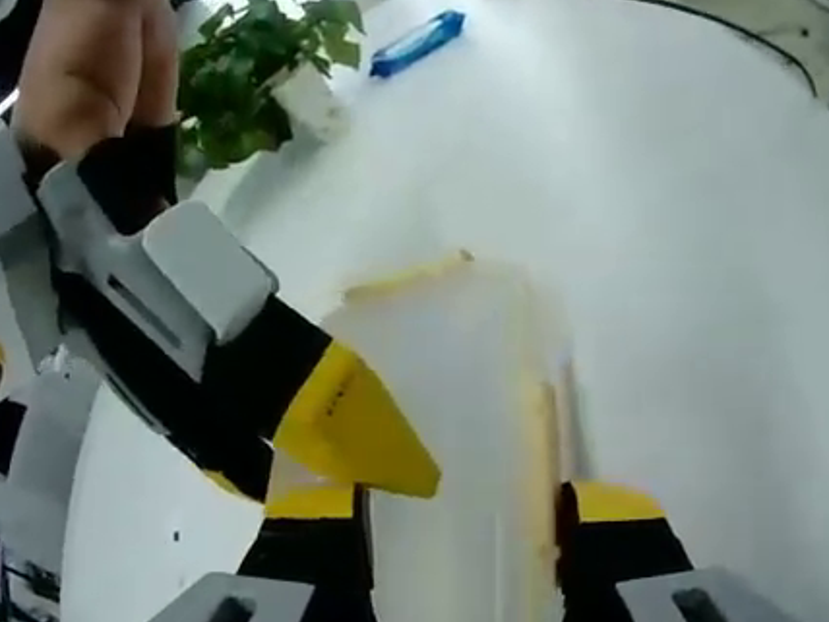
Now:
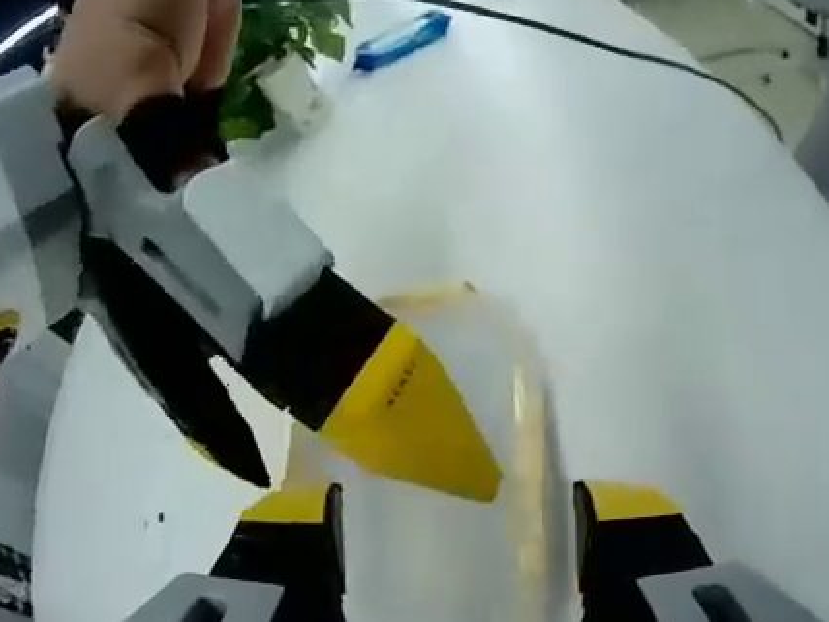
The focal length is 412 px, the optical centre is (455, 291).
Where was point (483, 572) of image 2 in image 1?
[514, 598]
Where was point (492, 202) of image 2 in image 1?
[517, 188]
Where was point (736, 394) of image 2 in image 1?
[801, 375]
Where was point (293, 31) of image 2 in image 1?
[305, 43]
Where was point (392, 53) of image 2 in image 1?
[407, 56]
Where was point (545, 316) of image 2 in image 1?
[579, 303]
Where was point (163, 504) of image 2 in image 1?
[181, 523]
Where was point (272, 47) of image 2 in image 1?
[285, 58]
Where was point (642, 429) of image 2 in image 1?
[696, 424]
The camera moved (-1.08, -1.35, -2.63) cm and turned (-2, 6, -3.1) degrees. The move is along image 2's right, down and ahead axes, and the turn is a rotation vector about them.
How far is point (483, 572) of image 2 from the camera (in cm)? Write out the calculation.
Same point in image 1: (514, 598)
Lens distortion: too large to triangulate
Depth ≈ 17.5 cm
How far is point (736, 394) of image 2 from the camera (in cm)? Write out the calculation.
Same point in image 1: (801, 375)
Lens distortion: too large to triangulate
Depth ≈ 17.5 cm
